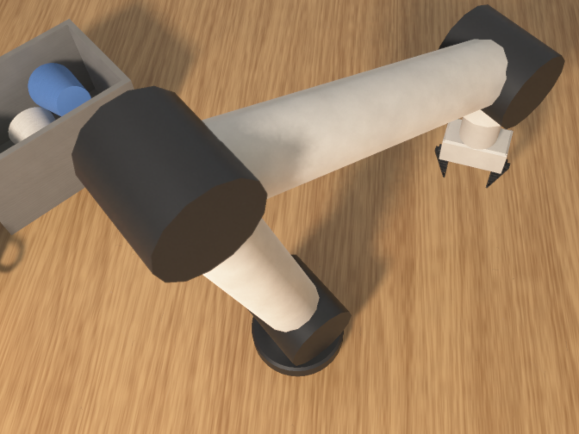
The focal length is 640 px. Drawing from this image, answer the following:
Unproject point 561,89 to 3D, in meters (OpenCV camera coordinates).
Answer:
(0.532, -0.250, 1.247)

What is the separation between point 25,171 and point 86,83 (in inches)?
11.38

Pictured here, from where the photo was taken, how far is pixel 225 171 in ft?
1.54

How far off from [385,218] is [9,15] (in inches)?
37.34

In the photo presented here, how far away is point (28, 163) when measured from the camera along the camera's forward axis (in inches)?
41.03

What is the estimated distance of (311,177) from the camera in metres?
0.59

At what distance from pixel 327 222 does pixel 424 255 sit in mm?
174

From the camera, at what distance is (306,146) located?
55.9cm

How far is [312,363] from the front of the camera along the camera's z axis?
3.121ft

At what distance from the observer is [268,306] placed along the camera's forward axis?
0.75 metres

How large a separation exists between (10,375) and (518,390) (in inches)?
30.45

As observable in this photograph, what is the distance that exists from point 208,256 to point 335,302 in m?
0.41

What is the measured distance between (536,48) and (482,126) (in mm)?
145

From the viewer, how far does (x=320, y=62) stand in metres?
1.31

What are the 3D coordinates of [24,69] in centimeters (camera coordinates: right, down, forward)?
(-47.1, -26.3, 115.0)

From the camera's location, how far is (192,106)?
1.26 m

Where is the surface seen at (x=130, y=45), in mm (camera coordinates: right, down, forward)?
(-334, -361, 1354)

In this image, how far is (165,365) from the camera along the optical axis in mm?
996
